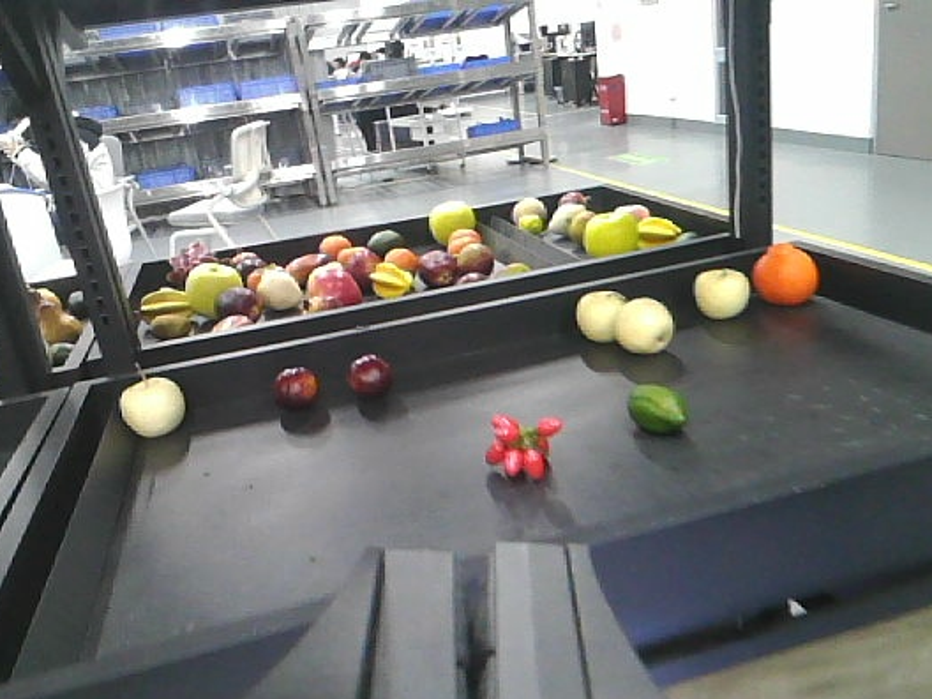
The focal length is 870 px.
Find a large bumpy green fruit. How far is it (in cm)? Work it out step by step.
Pixel: (450, 216)
Opposite edges: (431, 230), (470, 208)
Span in the image = sqrt((470 - 431)^2 + (230 - 208)^2) = 45 px
Actual span: about 10.2 cm
Depth = focal length * actual span / span in the image = 870 * 10.2 / 45 = 197.2 cm
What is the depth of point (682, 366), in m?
1.179
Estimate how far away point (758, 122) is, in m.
1.391
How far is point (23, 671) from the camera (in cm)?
68.5
